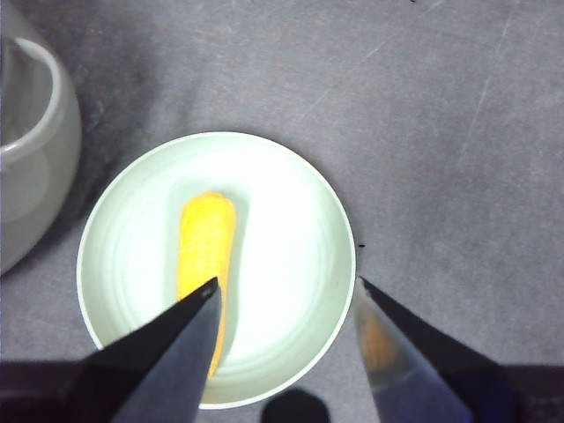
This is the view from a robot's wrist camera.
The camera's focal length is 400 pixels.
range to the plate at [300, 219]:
32 cm.
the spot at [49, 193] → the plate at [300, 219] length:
18 cm.
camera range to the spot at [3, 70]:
21 cm.
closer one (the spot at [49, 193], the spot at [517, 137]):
The spot at [49, 193].
